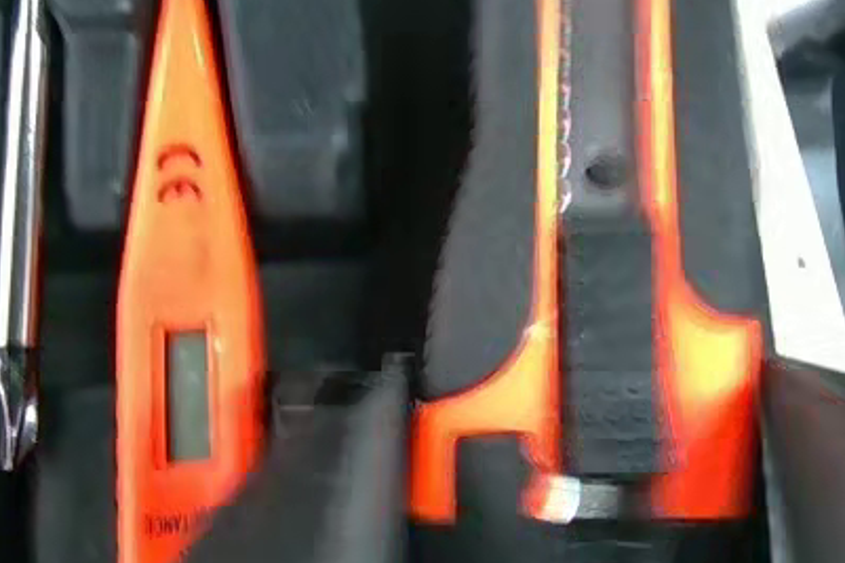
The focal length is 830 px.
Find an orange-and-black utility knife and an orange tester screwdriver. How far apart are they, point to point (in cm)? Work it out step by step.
Orange-and-black utility knife: pixel (597, 332), depth ≈ 9.6 cm
Orange tester screwdriver: pixel (190, 315), depth ≈ 10.0 cm
Gap across the image ≈ 4.9 cm
Depth gap = 10.0 - 9.6 = 0.4 cm
Distance = √(gap across the image² + depth gap²) = √(4.9² + 0.4²) = 4.9 cm
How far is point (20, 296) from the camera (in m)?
0.101
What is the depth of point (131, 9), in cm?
11.2
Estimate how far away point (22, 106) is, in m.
0.106
